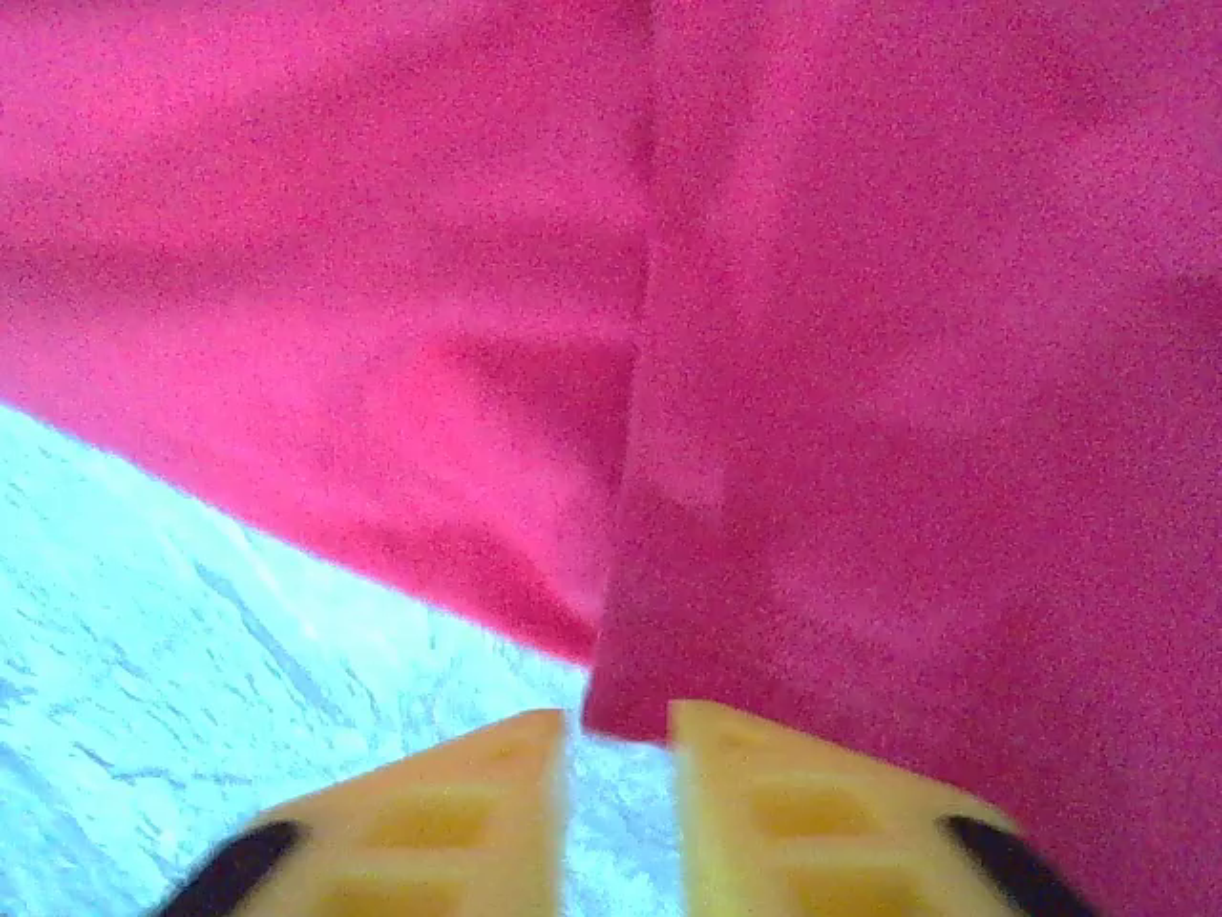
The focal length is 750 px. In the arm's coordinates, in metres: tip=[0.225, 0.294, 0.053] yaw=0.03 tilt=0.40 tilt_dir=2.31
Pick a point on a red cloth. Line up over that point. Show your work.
Red cloth: at (739, 352)
Where the gripper would land: (661, 663)
Error right in the image ≈ 0.011 m
Error up in the image ≈ 0.048 m
Image right, in the arm's axes = (cos(yaw), sin(yaw)) = (cos(0.03), sin(0.03)) = (1.000, 0.030)
Image up, in the arm's axes = (-sin(yaw), cos(yaw)) = (-0.030, 1.000)
Move = error right × image right + error up × image up = 0.011 × (1.000, 0.030) + 0.048 × (-0.030, 1.000) = (0.010, 0.048) m
New position = tip + move = (0.225, 0.294) + (0.010, 0.048) = (0.235, 0.342) m
Distance to move = √(0.010² + 0.048²) = 0.049 m
Lined up before moving (within 0.02 m)? 0.049 ≥ 0.02, so no
